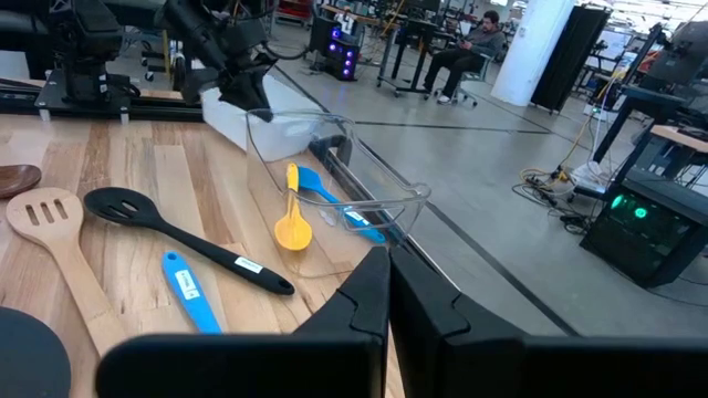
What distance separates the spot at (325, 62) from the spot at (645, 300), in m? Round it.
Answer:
4.43 m
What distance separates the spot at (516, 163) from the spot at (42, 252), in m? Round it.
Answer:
3.95 m
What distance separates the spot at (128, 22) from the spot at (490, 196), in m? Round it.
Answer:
2.62 m
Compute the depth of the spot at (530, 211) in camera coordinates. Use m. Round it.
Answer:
2.81 m
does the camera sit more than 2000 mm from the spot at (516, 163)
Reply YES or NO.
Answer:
YES
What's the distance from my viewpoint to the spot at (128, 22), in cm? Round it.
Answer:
93 cm
